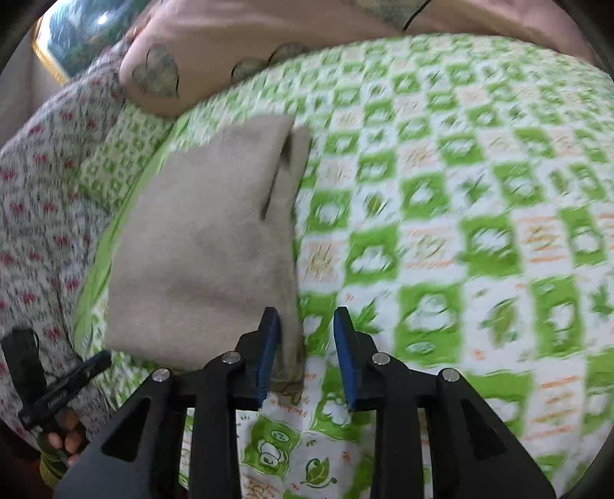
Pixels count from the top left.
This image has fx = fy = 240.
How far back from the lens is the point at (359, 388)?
2.6 inches.
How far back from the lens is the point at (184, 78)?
16.7 inches.
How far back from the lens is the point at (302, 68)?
12.8 inches.
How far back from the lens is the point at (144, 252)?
7.1 inches.
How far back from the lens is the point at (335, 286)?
6.1 inches.
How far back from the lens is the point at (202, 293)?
6.0 inches.
